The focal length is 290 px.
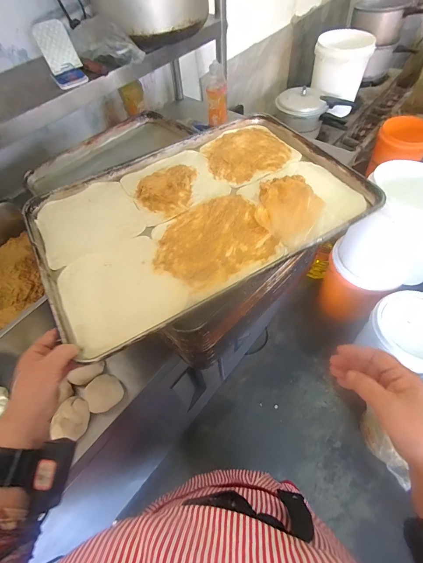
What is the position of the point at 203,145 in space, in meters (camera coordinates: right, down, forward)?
(-0.019, -0.324, 0.692)

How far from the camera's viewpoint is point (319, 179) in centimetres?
59.6

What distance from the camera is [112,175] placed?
638mm

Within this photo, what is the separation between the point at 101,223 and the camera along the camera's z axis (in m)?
0.57

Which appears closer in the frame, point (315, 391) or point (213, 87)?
point (213, 87)

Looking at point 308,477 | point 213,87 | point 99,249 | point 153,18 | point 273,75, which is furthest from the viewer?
point 273,75

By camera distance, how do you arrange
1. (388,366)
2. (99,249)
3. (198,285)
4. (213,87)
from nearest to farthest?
(388,366), (198,285), (99,249), (213,87)

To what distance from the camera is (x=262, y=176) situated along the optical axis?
2.021ft

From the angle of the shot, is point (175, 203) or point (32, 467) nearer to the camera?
point (32, 467)

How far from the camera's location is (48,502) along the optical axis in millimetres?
321

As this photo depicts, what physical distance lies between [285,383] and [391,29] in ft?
7.33

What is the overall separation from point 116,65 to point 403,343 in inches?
49.74

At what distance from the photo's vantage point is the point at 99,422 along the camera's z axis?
1.826 feet

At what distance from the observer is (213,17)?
3.083ft

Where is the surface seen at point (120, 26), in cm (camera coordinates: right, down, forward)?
(-23.9, -67.1, 76.7)

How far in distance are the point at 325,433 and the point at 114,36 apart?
151.6cm

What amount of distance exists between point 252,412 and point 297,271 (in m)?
0.89

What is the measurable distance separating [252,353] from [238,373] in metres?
0.12

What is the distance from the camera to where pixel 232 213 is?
1.840 feet

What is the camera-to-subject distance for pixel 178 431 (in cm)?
105.4

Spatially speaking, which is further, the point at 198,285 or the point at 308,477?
the point at 308,477

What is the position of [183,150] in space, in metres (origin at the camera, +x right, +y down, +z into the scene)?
(-0.066, -0.307, 0.681)

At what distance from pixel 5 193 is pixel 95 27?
1.976ft
